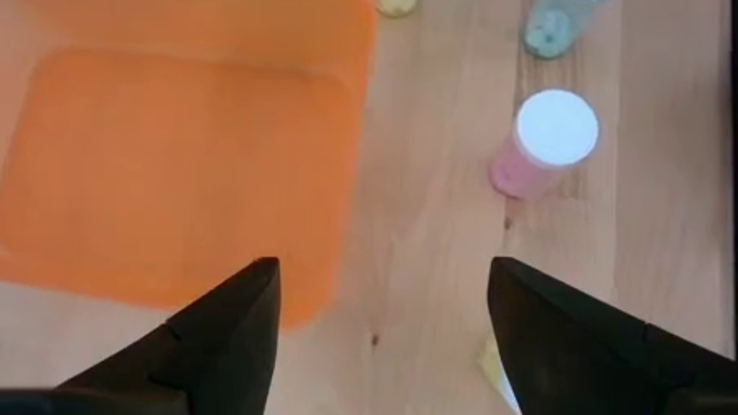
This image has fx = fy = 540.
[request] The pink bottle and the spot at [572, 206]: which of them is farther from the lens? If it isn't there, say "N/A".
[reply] Ranking the pink bottle and the spot at [572, 206] by depth, the farther comes out as the spot at [572, 206].
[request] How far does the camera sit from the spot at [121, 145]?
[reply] From the viewpoint of this photo, the spot at [121, 145] is 24.8cm away.
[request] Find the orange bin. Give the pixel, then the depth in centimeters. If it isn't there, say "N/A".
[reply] [114, 140], 24.9cm
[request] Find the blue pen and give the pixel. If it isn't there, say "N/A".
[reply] N/A
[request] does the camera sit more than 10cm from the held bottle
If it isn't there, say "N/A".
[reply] N/A
